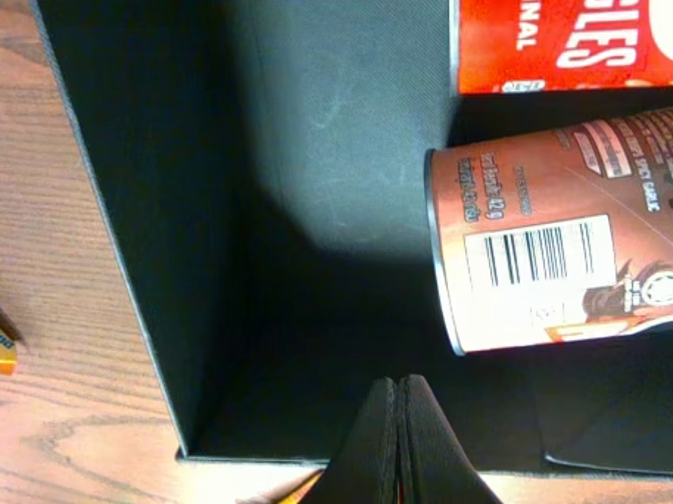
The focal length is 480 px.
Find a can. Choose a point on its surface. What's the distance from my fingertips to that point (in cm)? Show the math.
Where the fingertips would meet: at (390, 412), depth ≈ 9.5 cm
Can: at (669, 217), depth ≈ 11.6 cm
Ahead = object depth - fingertip depth = 11.6 - 9.5 = 2.1 cm
Right of the fingertips ≈ 6.8 cm
Down from the fingertips ≈ -4.0 cm
Distance = √(ahead² + right² + down²) = √(2.1² + 6.8² + (-4.0)²) = 8.2 cm
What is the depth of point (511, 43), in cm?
10.7
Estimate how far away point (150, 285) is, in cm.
13.8
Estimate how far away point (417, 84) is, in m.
0.175
